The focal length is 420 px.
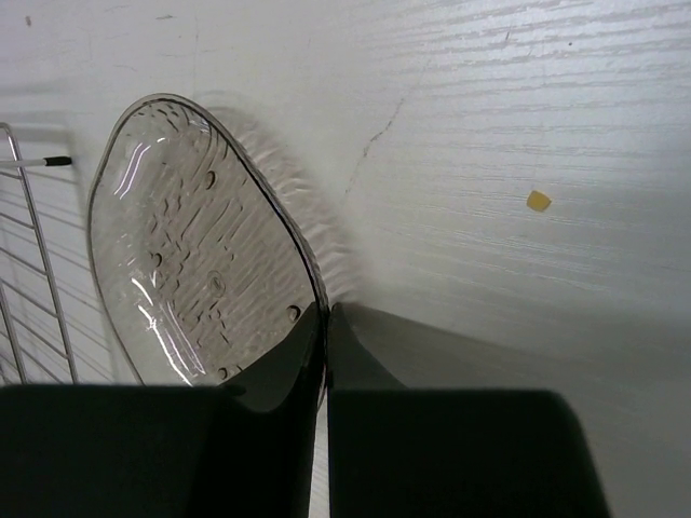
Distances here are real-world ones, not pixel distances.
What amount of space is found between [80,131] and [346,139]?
193 millimetres

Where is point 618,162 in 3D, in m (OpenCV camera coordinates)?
(0.058, -0.022, 0.090)

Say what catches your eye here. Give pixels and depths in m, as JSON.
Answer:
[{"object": "dish rack", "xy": [34, 269], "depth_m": 0.361}]

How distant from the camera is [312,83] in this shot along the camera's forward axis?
133 mm

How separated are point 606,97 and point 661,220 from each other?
28 mm

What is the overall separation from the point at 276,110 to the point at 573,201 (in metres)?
0.10

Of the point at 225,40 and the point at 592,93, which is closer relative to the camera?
the point at 592,93

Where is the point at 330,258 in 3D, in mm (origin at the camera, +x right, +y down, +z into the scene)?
(-5, -2, 146)

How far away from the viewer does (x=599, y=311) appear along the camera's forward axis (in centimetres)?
10.0

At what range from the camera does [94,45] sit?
20.8cm

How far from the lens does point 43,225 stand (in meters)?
0.32

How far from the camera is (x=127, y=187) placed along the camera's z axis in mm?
205

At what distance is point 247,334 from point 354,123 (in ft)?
0.33

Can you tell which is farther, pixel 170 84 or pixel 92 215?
pixel 92 215

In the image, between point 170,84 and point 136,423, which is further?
point 170,84

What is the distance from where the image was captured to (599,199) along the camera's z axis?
94 mm

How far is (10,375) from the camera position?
0.52 m

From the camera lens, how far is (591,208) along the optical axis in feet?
0.31
